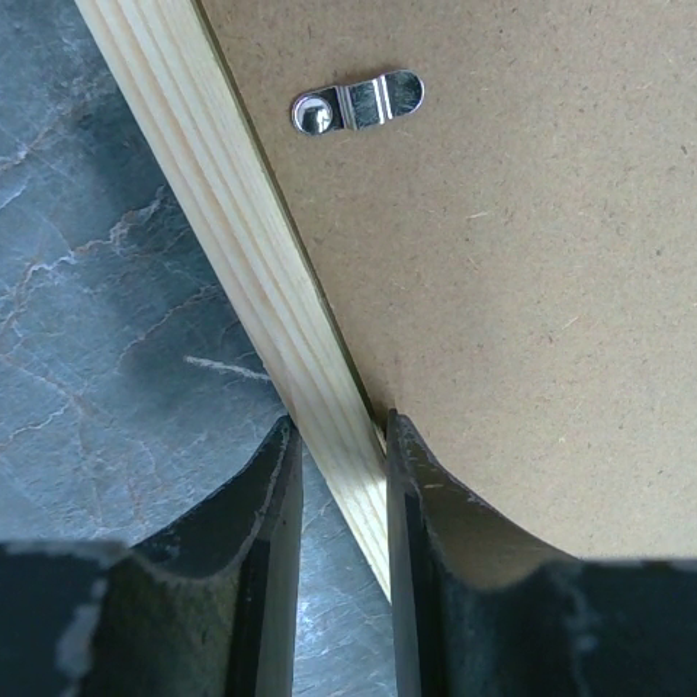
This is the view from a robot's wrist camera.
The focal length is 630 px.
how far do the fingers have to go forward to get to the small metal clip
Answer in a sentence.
The small metal clip lies ahead of the gripper tips, along the gripper axis, by 2.8 cm.
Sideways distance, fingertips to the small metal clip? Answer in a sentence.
The lateral shift required before the jaws line up with the small metal clip is 0.4 cm to the right.
